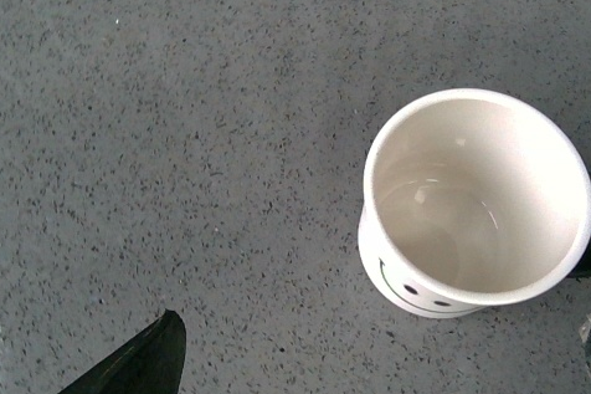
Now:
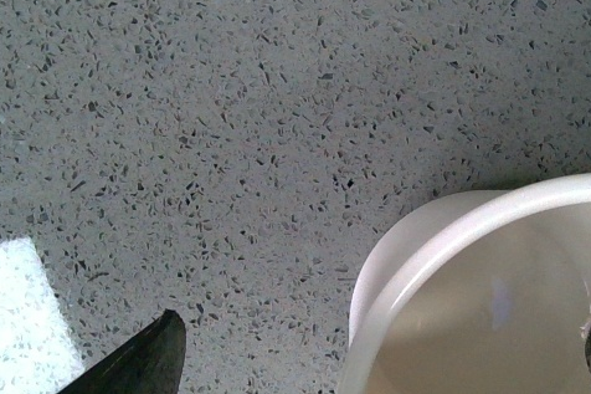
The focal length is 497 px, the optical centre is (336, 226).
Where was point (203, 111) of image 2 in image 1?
[302, 101]
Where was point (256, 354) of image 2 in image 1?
[298, 235]
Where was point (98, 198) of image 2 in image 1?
[232, 131]
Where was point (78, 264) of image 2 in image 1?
[209, 162]
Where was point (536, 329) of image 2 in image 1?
[466, 254]
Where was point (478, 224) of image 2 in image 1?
[437, 97]
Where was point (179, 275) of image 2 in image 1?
[265, 181]
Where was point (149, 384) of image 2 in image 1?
on the gripper
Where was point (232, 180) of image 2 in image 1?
[309, 138]
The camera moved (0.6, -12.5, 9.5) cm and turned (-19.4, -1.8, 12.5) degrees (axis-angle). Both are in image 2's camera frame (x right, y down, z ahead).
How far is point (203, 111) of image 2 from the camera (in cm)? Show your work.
In image 1: (302, 101)
Lens distortion: small
Corrected for the turn = (302, 101) rotated by (19.4, 1.8, -12.5) degrees = (263, -90)
Parallax in y = -90 - 111 = -201 px
Pixels from centre = -90 - 226 = -316 px
Depth = (focal length * move down - pixels from centre * move ahead) / parallax = (497 * (-12.5) - (-316) * 9.5) / (-201) = (-6212.5 - (-3002)) / (-201) = -3210.5 / (-201) = 16.0 cm
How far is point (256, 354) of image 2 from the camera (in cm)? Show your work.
In image 1: (298, 235)
Lens distortion: small
Corrected for the turn = (298, 235) rotated by (19.4, 1.8, -12.5) degrees = (296, 70)
Parallax in y = 70 - 354 = -284 px
Pixels from centre = 70 - 226 = -156 px
Depth = (focal length * move down - pixels from centre * move ahead) / parallax = (497 * (-12.5) - (-156) * 9.5) / (-284) = (-6212.5 - (-1482)) / (-284) = -4730.5 / (-284) = 16.7 cm
